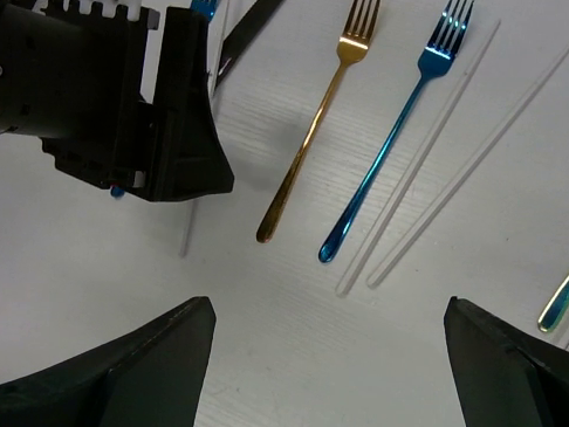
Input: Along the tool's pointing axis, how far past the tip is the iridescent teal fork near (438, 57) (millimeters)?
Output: Roughly 240 millimeters ahead of the tips.
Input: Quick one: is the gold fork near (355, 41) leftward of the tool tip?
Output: no
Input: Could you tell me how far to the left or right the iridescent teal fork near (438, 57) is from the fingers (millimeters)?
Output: My estimate is 80 millimeters to the right.
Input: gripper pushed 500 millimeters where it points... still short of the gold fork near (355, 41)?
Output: no
